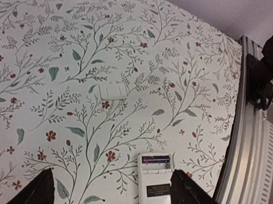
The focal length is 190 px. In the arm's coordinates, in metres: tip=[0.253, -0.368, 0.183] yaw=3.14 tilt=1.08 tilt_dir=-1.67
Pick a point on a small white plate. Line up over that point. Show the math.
Small white plate: pixel (113, 91)
Where the gripper would land: (92, 194)
Gap right in the picture ≈ 0.031 m
Gap up in the picture ≈ 0.175 m
Picture right, in the arm's axes = (cos(yaw), sin(yaw)) = (cos(3.14), sin(3.14)) = (-1.000, 0.002)
Picture up, in the arm's axes = (-sin(yaw), cos(yaw)) = (-0.002, -1.000)
Move = gap right · picture right + gap up · picture up = 0.031 · (-1.000, 0.002) + 0.175 · (-0.002, -1.000) = (-0.031, -0.175) m
New position = tip + move = (0.253, -0.368) + (-0.031, -0.175) = (0.222, -0.543) m
Distance to move = √((-0.031)² + (-0.175)²) = 0.178 m
Lined up before the move (within 0.02 m)? 0.178 ≥ 0.02, so no
